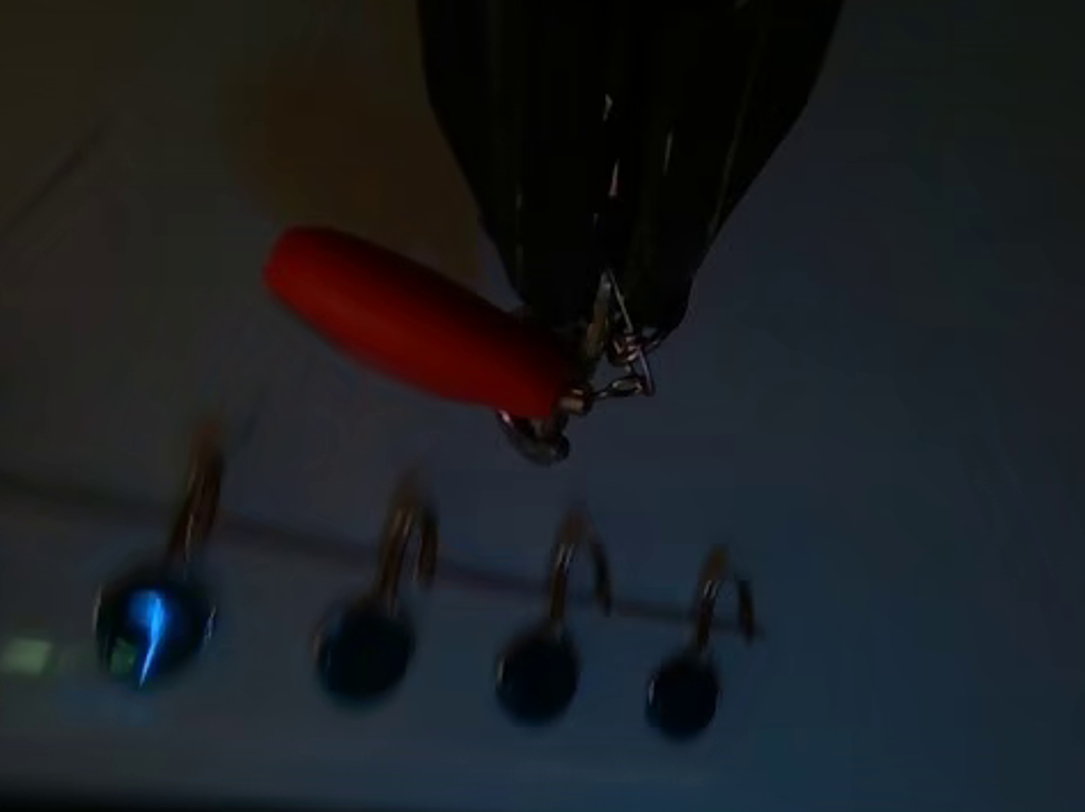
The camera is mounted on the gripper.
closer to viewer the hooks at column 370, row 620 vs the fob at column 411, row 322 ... The fob
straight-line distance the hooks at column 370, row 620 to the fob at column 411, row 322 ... 8 cm
